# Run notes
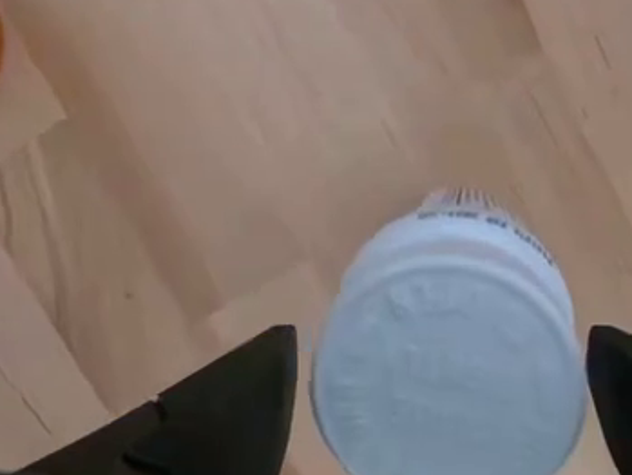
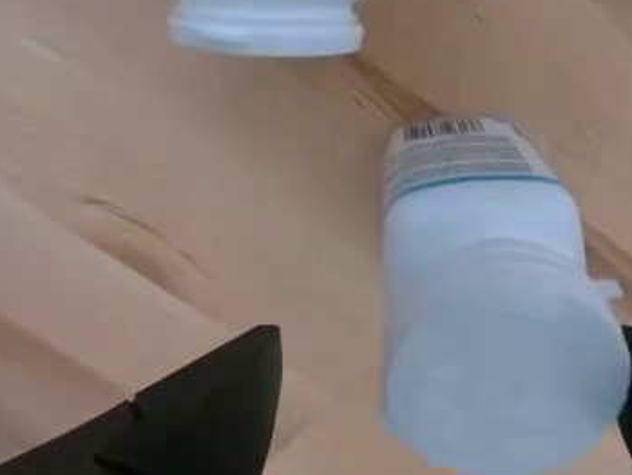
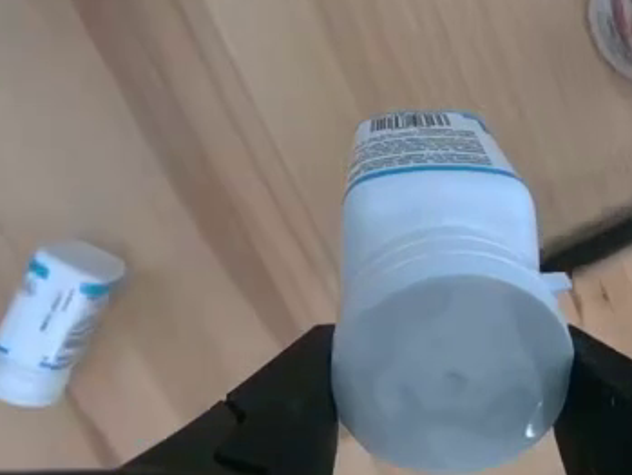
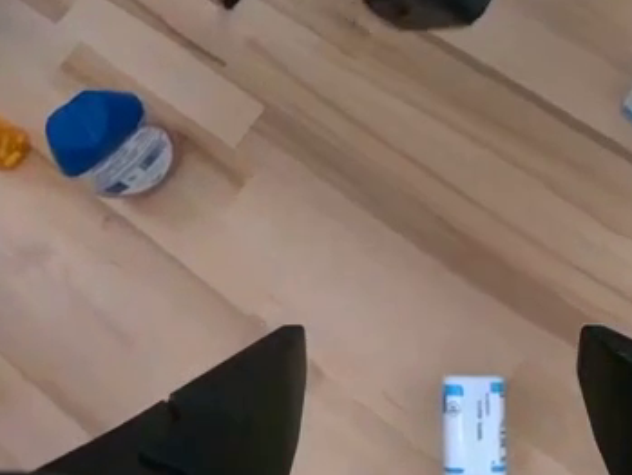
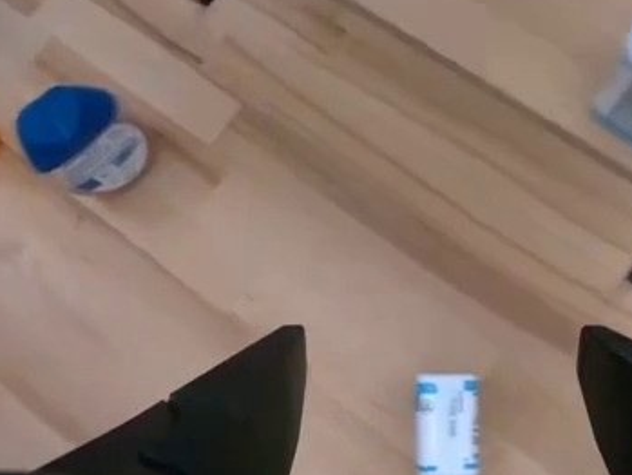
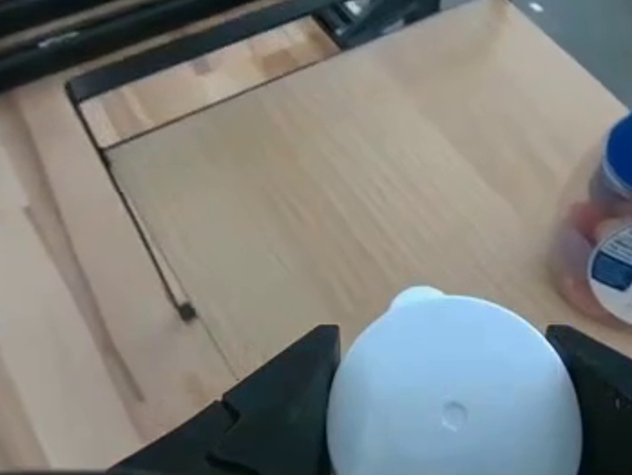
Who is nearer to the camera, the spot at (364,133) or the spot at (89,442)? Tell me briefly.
The spot at (364,133) is closer.

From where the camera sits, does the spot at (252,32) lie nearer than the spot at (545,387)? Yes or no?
No.

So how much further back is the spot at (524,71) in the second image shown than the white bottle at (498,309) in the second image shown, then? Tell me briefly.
Around 0.064 m deeper.

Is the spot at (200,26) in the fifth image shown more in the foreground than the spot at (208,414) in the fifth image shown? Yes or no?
No.

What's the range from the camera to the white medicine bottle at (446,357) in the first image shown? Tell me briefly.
0.086 m, roughly.

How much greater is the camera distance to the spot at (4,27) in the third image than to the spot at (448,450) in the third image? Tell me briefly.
Just about 0.253 m.

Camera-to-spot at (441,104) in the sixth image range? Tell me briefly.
About 0.243 m.

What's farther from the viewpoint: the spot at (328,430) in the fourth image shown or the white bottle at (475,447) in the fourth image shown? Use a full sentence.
The spot at (328,430) in the fourth image shown is farther.

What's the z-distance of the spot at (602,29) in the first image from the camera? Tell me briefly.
Roughly 0.158 m.

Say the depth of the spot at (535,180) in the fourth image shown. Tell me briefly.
About 0.408 m from the camera.

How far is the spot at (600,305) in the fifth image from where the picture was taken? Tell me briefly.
Close to 0.381 m.

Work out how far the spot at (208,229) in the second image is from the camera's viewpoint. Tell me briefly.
About 0.176 m from the camera.

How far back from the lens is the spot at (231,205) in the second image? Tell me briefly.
Its depth is about 0.172 m.

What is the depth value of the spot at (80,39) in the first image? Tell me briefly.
0.197 m.

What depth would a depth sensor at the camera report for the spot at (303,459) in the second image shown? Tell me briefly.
Approximately 0.210 m.

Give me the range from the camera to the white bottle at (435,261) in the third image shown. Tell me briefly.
I'd estimate 0.087 m.

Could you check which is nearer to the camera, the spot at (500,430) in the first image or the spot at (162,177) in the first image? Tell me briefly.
Closer: the spot at (500,430) in the first image

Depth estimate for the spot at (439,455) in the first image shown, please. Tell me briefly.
I'd say 0.089 m.

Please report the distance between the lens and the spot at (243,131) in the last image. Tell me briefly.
Roughly 0.236 m from the viewpoint.

